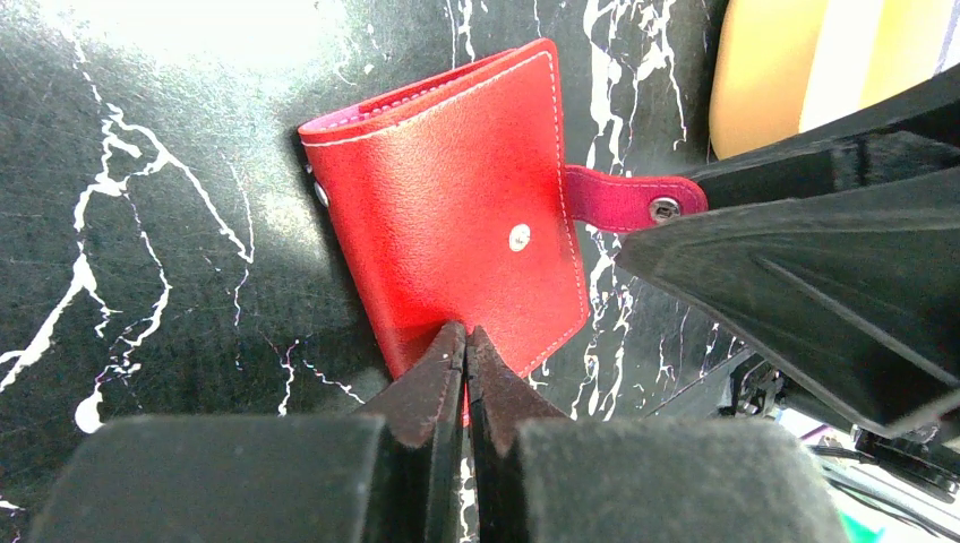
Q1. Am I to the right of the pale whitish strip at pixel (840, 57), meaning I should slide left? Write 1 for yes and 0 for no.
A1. 0

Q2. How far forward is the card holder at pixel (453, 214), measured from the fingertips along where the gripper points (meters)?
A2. 0.014 meters

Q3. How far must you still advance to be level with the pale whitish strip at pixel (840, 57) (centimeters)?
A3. 18.9 centimeters

